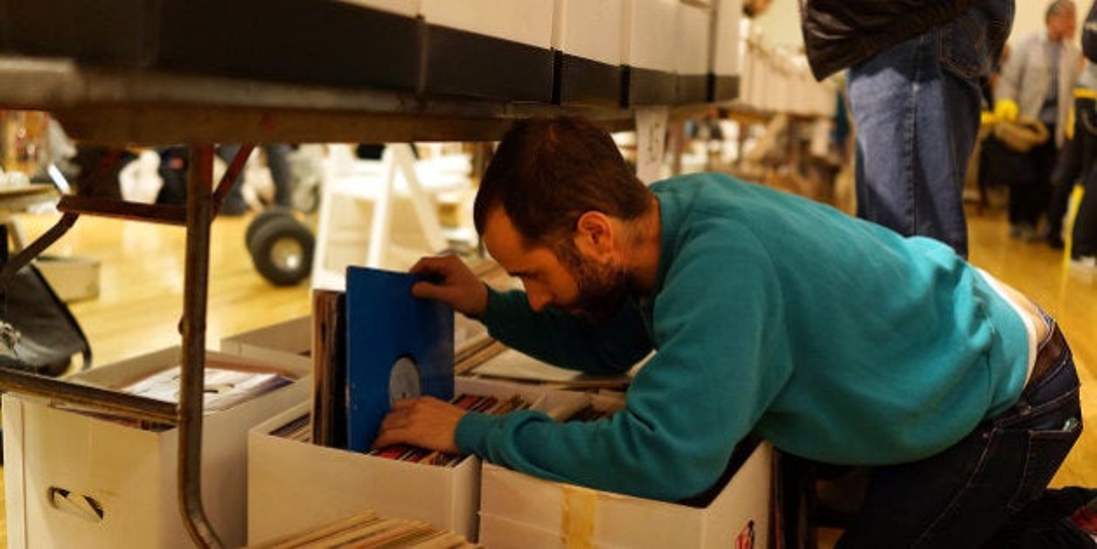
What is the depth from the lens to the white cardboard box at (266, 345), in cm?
153.8
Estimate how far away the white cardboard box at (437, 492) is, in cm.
100.8
